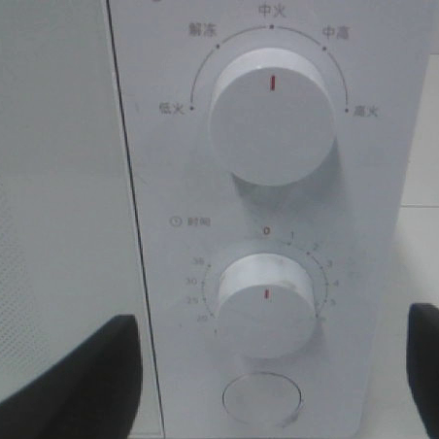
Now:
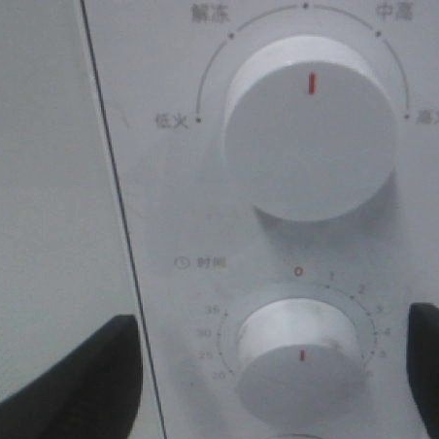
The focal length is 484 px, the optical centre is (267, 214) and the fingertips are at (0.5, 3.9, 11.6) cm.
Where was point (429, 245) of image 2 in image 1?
[367, 211]
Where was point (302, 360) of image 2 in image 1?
[267, 297]
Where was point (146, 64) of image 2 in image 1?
[154, 64]
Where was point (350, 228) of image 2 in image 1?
[306, 197]
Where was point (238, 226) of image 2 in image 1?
[220, 192]
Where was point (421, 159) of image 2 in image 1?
[358, 143]
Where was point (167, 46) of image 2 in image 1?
[170, 52]
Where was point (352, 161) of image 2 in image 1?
[302, 140]
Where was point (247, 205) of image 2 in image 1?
[227, 175]
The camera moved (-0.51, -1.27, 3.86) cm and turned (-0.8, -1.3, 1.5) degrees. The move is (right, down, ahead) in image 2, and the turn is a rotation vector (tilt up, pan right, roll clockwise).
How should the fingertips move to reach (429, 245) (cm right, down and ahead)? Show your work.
Same point in image 1: (367, 211)
Lens distortion: small
Corrected for the turn = (367, 211) rotated by (0.8, 1.3, -1.5) degrees = (378, 201)
Disparity in x = 378 - 429 = -51 px
Pixels from centre = 378 - 267 = 111 px
Depth = (focal length * move right - pixels from centre * move ahead) / disparity = (484 * (-0.51) - 111 * 3.86) / (-51) = (-246.84 - 428.46) / (-51) = -675.3 / (-51) = 13.2 cm
Right of the camera = (x - centre x) * depth / focal length = (429 - 267) * 13.2 / 484 = 4.4 cm
Down from the camera = (y - centre y) * depth / focal length = (245 - 214) * 13.2 / 484 = 0.8 cm
Offset = (right, down, depth) - fingertips = (4.4, 0.8, 13.2) - (0.5, 3.9, 11.6) = (3.9, -3.1, 1.6) cm
Is that point where the fingertips would close? no
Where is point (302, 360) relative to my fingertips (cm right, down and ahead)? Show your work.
Same point in image 1: (267, 297)
Lens distortion: small
Corrected for the turn = (267, 297) rotated by (0.8, 1.3, -1.5) degrees = (280, 290)
Disparity in y = 290 - 360 = -70 px
Pixels from centre = 290 - 214 = 76 px
Depth = (focal length * move down - pixels from centre * move ahead) / disparity = (484 * (-1.27) - 76 * 3.86) / (-70) = (-614.68 - 293.36) / (-70) = -908.04 / (-70) = 13.0 cm
Right of the camera = (x - centre x) * depth / focal length = (302 - 267) * 13.0 / 484 = 0.9 cm
Down from the camera = (y - centre y) * depth / focal length = (360 - 214) * 13.0 / 484 = 3.9 cm
Offset = (right, down, depth) - fingertips = (0.9, 3.9, 13.0) - (0.5, 3.9, 11.6) = (0.4, 0.0, 1.4) cm
Is that point where the fingertips would close? maybe
